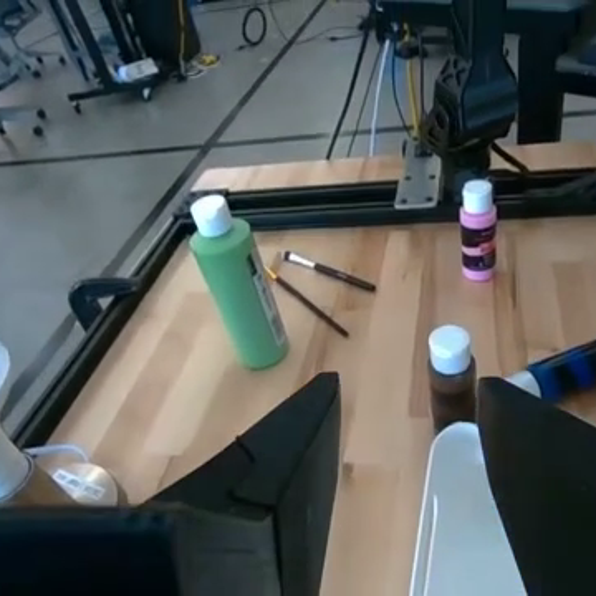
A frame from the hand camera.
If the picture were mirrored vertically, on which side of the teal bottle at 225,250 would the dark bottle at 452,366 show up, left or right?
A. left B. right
B

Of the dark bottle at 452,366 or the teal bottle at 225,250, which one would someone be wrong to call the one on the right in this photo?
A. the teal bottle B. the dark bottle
A

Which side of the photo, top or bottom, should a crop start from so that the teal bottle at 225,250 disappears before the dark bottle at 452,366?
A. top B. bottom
A

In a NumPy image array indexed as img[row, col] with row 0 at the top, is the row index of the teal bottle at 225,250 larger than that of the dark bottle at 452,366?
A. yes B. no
B

